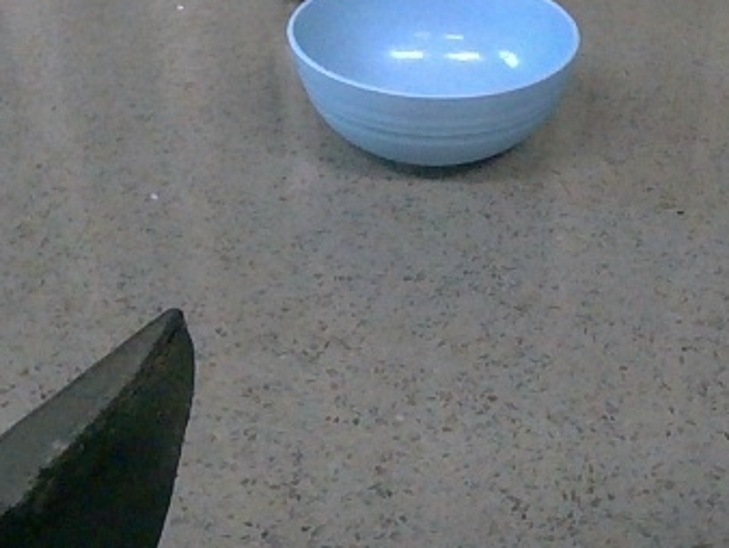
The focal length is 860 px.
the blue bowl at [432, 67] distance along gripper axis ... 0.345 m
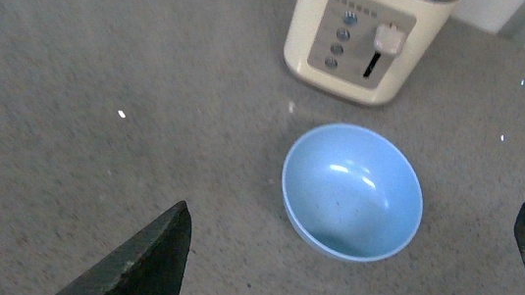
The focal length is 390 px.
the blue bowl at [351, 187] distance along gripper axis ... 0.253 m
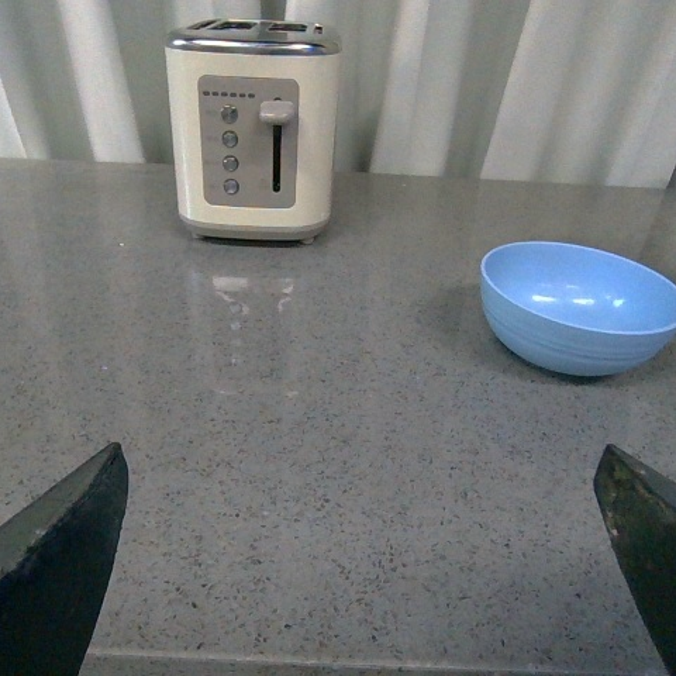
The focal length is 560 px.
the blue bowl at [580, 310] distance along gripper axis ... 0.309 m
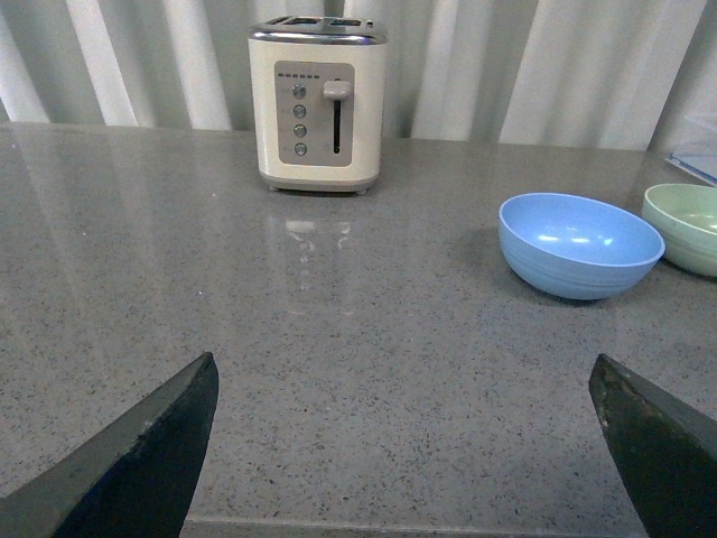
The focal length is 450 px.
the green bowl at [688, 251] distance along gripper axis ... 0.285 m
